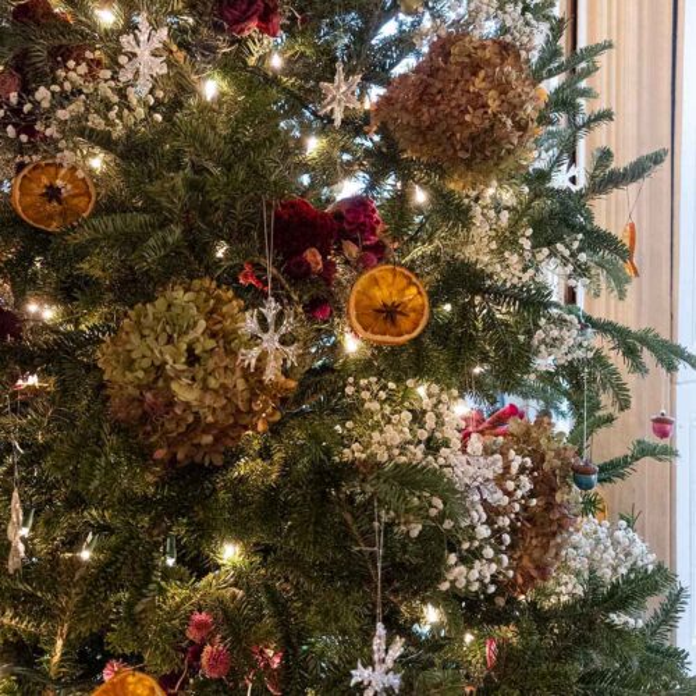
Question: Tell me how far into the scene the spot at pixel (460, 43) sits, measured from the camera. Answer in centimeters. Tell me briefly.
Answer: Estimated at 104.8 cm.

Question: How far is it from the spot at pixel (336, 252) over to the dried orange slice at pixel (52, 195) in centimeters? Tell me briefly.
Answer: Estimated: 25.2 cm.

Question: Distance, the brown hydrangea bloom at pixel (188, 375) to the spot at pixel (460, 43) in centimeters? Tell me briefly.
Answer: 36.8 cm

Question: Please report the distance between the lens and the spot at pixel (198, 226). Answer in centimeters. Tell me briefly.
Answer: Roughly 101.6 cm.

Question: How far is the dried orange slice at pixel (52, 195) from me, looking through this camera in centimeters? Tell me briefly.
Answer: Roughly 108.1 cm.

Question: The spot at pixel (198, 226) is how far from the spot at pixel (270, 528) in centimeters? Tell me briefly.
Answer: About 25.4 cm, straight-line.

